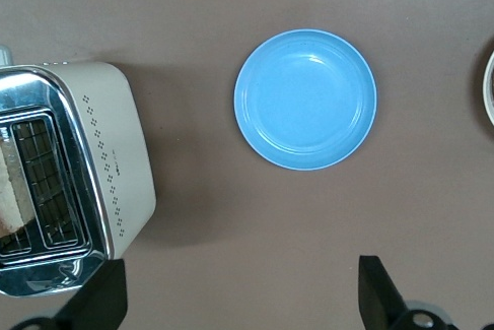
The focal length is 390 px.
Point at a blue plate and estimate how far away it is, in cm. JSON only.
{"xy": [305, 91], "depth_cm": 56.4}
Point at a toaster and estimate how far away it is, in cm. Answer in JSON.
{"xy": [65, 118], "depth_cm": 39.8}
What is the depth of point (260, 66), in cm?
55.3
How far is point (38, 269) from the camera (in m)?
0.430
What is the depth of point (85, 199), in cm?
41.5
